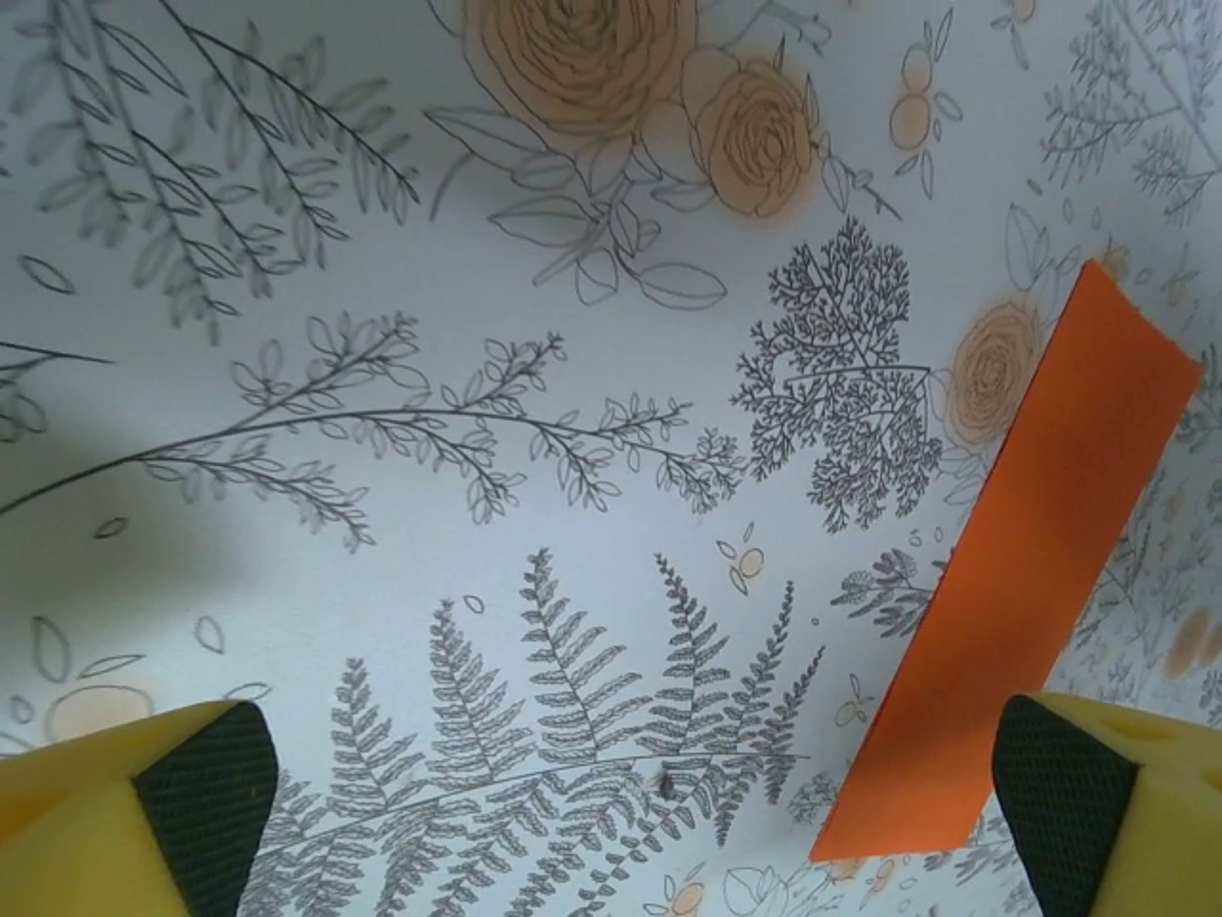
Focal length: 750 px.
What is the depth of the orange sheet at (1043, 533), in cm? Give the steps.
Actual span ≈ 19.8 cm
Edges: (894, 853), (1143, 320)
Span in the image = √((1143 - 894)² + (853 - 320)²) = 588 px
Distance from the camera = focal length × actual span / span in the image = 750 × 19.8 / 588 = 25.3 cm
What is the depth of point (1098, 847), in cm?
7.5
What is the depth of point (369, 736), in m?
0.13
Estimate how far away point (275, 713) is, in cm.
12.2
